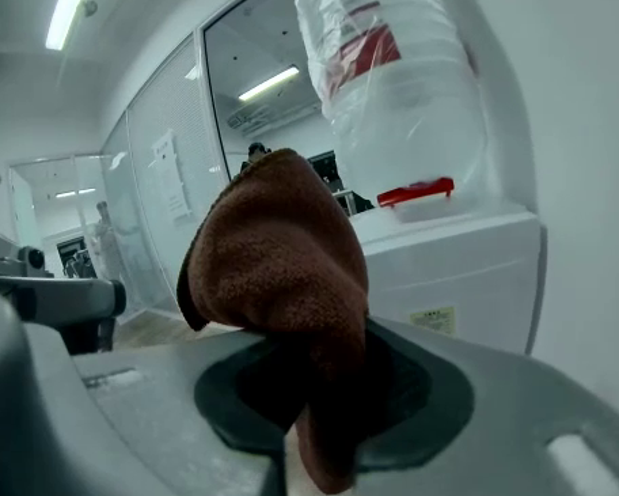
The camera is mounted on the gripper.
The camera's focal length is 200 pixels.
Query: i need the depth for the spot at column 421, row 116
Result: 19 cm
Query: I'm trying to figure out if the spot at column 170, row 208 or the spot at column 209, row 192 is closer to the camera. Which?
Result: The spot at column 209, row 192
Query: Which sits in front relative to the camera, the spot at column 173, row 74 or the spot at column 164, row 241?
Result: The spot at column 173, row 74
Query: What is the depth value of the spot at column 467, row 182?
Result: 20 cm
